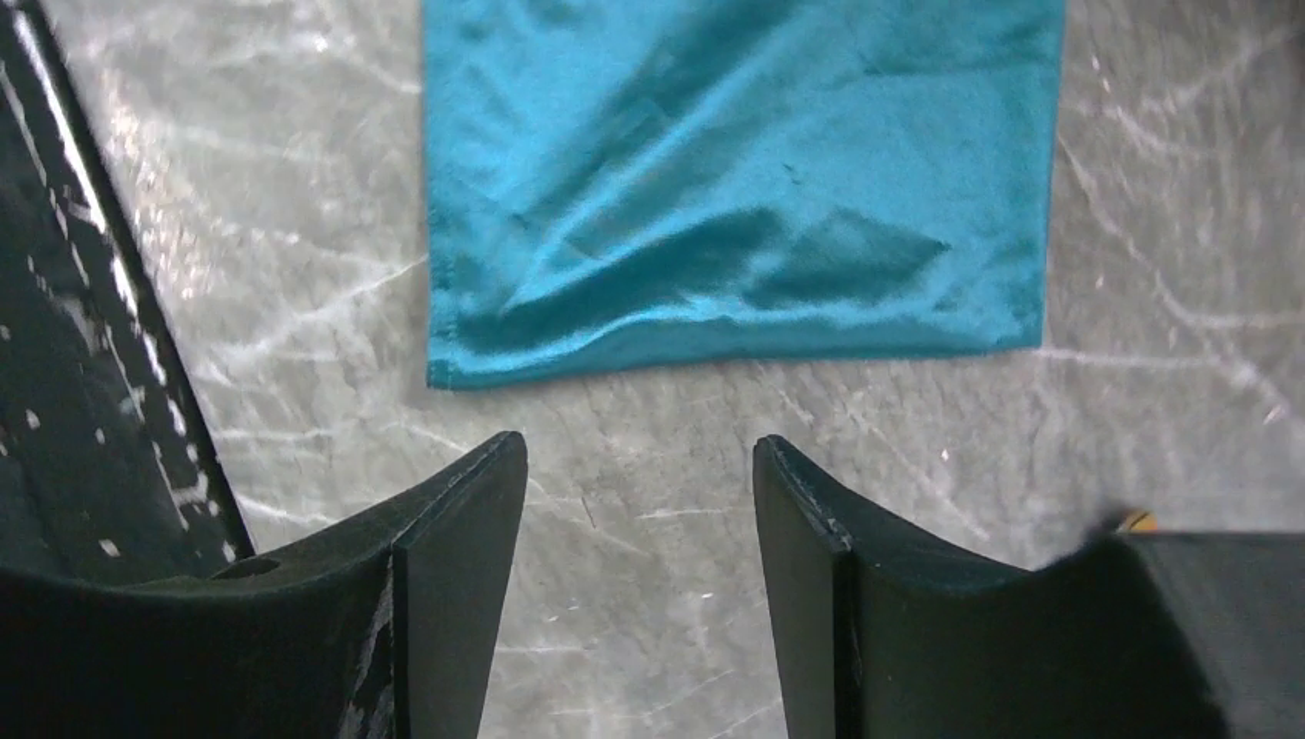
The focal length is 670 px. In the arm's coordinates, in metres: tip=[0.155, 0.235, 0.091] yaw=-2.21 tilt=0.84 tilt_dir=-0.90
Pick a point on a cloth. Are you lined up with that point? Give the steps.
Cloth: at (740, 176)
Spot straight below the gripper: (581, 405)
Gap right in the image ≈ 0.056 m
Gap up in the image ≈ 0.079 m
Image right, in the arm's axes = (cos(yaw), sin(yaw)) = (cos(-2.21), sin(-2.21)) = (-0.597, -0.803)
Image up, in the arm's axes = (-sin(yaw), cos(yaw)) = (0.803, -0.597)
Move = gap right * image right + gap up * image up = 0.056 * (-0.597, -0.803) + 0.079 * (0.803, -0.597) = (0.030, -0.092) m
New position = tip + move = (0.155, 0.235) + (0.030, -0.092) = (0.185, 0.143) m
Distance to move = sqrt(0.030^2 + (-0.092)^2) = 0.097 m
Lined up (within 0.02 m)? 0.097 >= 0.02, so no
